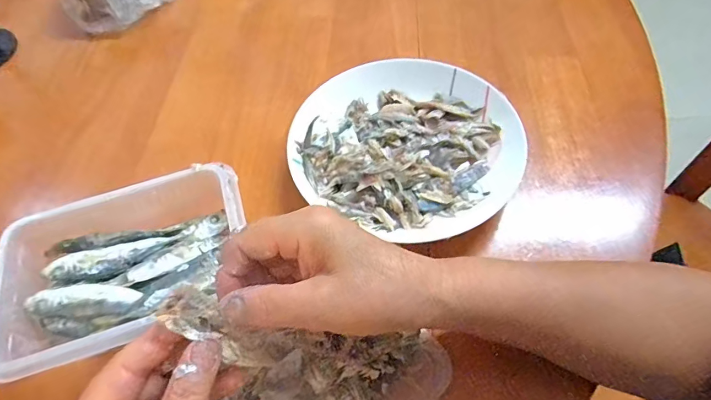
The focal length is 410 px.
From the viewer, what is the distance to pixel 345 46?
1.597 feet

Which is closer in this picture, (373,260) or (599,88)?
(373,260)

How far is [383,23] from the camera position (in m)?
0.504

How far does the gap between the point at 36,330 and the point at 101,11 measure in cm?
39.8

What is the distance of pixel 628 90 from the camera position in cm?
41.4

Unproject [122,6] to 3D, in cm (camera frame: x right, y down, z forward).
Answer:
(-29.1, -24.1, 51.7)

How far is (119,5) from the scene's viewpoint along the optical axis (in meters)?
0.514

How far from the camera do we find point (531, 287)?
237 mm

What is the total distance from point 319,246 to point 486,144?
8.92 inches

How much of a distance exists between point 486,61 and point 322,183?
0.241 meters

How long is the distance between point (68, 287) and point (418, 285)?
26.9 centimetres

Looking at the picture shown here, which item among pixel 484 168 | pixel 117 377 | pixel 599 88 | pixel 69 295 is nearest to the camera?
pixel 117 377

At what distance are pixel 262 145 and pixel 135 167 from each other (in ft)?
0.412

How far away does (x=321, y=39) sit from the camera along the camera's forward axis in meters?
0.493

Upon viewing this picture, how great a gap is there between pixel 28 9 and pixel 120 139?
0.317 metres

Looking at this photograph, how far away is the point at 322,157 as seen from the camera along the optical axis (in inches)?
14.79

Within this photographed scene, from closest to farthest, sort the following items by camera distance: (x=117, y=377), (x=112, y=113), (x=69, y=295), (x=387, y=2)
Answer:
(x=117, y=377)
(x=69, y=295)
(x=112, y=113)
(x=387, y=2)

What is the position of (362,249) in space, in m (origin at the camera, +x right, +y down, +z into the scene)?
(0.004, 0.027, 0.223)

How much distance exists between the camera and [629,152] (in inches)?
14.97

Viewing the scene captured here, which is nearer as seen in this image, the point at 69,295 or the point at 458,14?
the point at 69,295

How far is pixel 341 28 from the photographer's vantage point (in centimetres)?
49.9

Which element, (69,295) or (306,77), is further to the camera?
(306,77)

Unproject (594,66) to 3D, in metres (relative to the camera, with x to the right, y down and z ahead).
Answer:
(0.251, -0.140, 0.434)
